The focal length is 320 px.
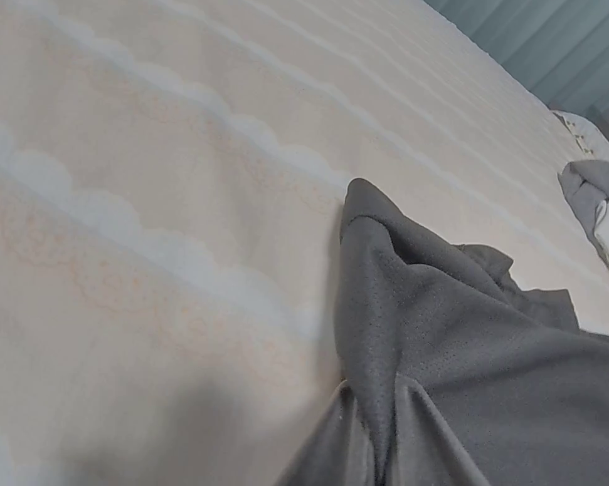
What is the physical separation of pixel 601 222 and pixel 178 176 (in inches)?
20.58

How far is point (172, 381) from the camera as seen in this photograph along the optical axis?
8.9 cm

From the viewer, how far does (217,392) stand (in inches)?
3.66

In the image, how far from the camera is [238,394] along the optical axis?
95 mm

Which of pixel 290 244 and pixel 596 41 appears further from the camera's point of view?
pixel 596 41

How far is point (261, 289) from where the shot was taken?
11.7cm

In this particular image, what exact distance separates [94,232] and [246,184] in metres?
0.06

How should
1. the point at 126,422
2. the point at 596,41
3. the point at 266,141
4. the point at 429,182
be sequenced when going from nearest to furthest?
the point at 126,422, the point at 266,141, the point at 429,182, the point at 596,41

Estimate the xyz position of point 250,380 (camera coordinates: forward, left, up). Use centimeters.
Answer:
(9.9, 1.8, -4.2)

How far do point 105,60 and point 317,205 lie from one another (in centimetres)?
12.6

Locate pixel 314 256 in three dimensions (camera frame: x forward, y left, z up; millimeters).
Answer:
(135, -4, -6)

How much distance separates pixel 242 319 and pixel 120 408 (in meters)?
0.04

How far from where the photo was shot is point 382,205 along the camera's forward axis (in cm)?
13.8

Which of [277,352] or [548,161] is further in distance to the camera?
[548,161]

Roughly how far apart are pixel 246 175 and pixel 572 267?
1.090 ft

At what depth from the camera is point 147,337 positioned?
9.3 centimetres

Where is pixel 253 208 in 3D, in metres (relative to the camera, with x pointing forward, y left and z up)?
(0.134, 0.021, 0.014)

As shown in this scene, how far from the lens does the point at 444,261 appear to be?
13.5 centimetres

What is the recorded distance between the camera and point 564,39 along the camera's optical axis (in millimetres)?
1011

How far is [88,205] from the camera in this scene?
0.339 ft

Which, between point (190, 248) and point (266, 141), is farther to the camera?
point (266, 141)

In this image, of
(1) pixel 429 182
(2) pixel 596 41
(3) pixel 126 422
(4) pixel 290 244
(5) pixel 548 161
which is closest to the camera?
(3) pixel 126 422
